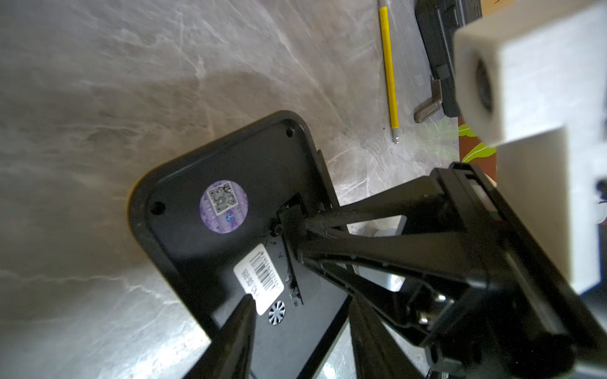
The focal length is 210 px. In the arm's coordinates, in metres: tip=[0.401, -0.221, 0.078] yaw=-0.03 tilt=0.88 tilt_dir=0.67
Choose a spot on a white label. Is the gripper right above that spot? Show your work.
White label: at (256, 273)
Spot straight below the gripper: (268, 289)
Error right in the image ~ -0.007 m
Error up in the image ~ 0.009 m
Image right, in the arm's axes = (cos(yaw), sin(yaw)) = (cos(-0.03), sin(-0.03)) = (1.000, -0.030)
Image up, in the arm's axes = (-sin(yaw), cos(yaw)) = (0.030, 1.000)
Move = error right * image right + error up * image up = -0.007 * (1.000, -0.030) + 0.009 * (0.030, 1.000) = (-0.007, 0.009) m
New position = tip + move = (0.401, -0.221) + (-0.007, 0.009) = (0.394, -0.212) m
Distance to move = sqrt((-0.007)**2 + 0.009**2) = 0.011 m
Lined up (within 0.02 m)? 0.011 < 0.02, so yes
